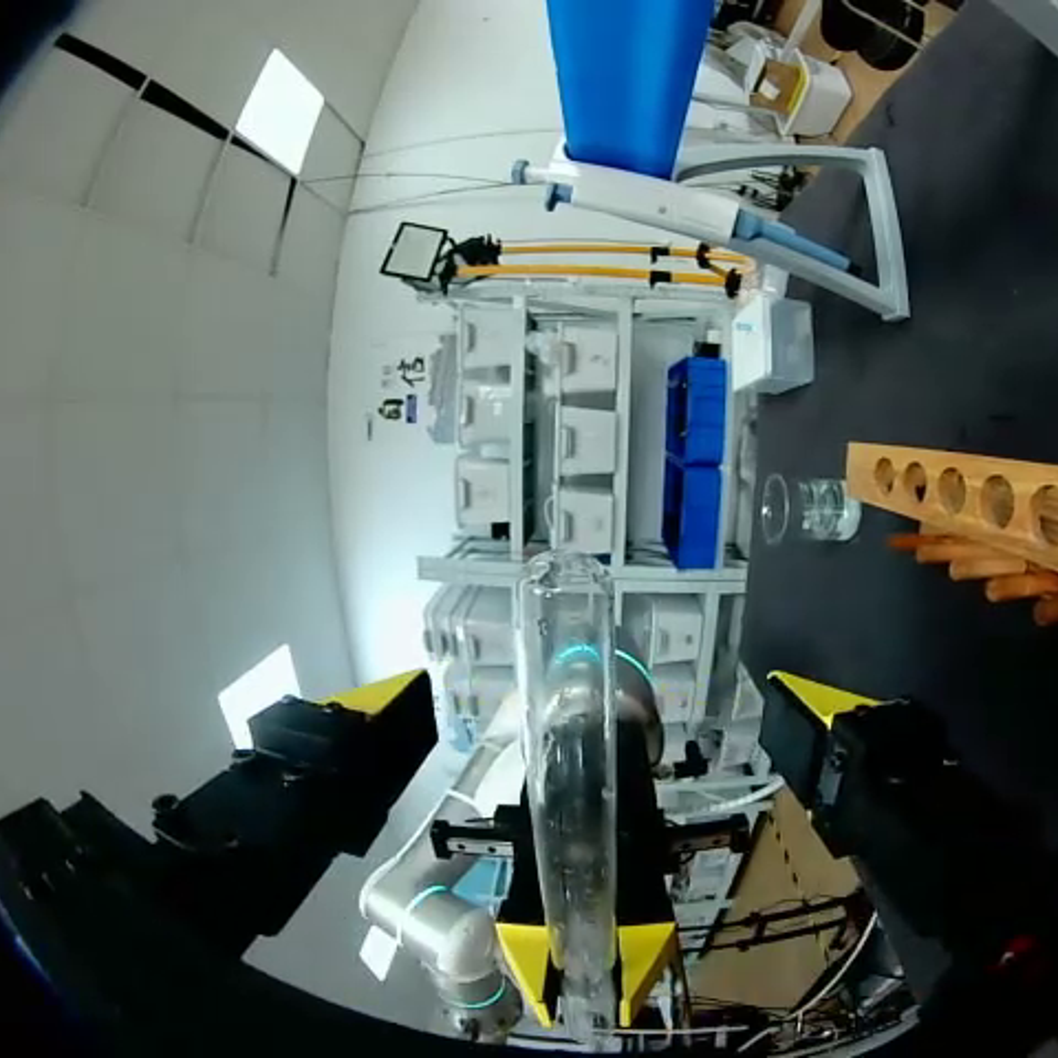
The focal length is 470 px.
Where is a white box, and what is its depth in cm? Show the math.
Position in the image: (583, 428)
Opposite edges: (585, 473), (588, 409)
Apparent size = sqrt((588 - 585)^2 + (473 - 409)^2) = 64 px
Physical size ≈ 24.3 cm
Distance = focal length * physical size / apparent size = 470 * 24.3 / 64 = 178.5 cm
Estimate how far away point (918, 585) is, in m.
0.290
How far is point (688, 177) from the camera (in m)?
0.282
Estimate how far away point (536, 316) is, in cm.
205.1
